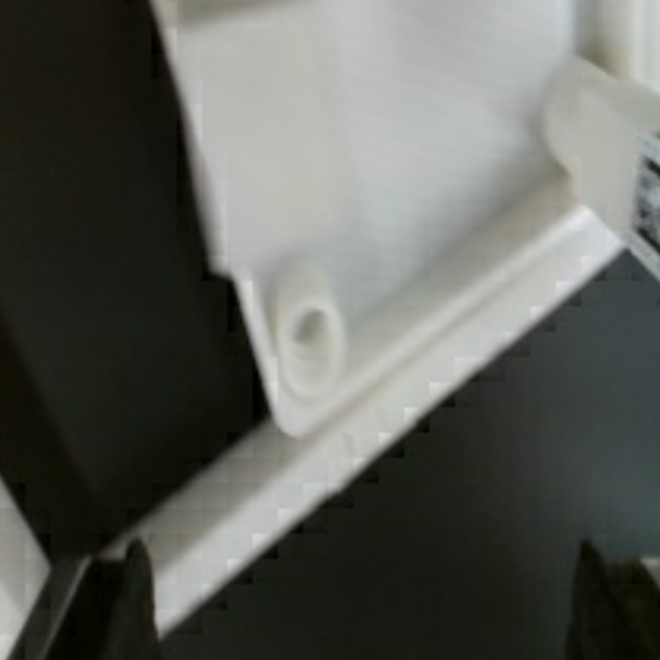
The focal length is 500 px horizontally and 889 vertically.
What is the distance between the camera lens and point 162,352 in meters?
0.259

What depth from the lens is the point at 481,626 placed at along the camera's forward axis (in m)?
0.392

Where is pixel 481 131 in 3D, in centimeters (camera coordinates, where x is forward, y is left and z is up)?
(27.0, -8.2, 6.1)

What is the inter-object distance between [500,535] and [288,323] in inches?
8.20

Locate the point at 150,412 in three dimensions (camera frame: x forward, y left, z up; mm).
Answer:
(267, 96, -25)

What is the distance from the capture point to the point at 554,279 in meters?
0.277

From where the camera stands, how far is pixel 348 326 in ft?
0.925

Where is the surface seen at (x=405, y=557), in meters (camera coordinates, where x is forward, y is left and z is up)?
(0.348, -0.053, -0.089)

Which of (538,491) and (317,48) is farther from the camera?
(538,491)

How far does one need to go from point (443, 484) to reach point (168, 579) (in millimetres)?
178

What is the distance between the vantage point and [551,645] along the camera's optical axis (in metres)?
0.424

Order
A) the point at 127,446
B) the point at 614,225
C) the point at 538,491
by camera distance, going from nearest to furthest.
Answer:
1. the point at 614,225
2. the point at 127,446
3. the point at 538,491

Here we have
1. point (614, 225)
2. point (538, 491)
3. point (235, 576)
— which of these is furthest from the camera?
point (538, 491)

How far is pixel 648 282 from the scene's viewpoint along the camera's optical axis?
334 mm

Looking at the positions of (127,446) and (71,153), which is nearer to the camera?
(71,153)

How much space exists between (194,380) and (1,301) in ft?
0.294

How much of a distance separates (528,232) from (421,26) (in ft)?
0.295

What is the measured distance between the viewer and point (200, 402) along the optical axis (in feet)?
0.895

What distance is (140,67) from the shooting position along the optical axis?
219mm

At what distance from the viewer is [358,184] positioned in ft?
0.852

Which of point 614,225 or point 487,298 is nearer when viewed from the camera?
point 614,225

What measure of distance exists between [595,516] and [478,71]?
24.3 centimetres

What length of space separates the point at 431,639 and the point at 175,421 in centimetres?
22.0
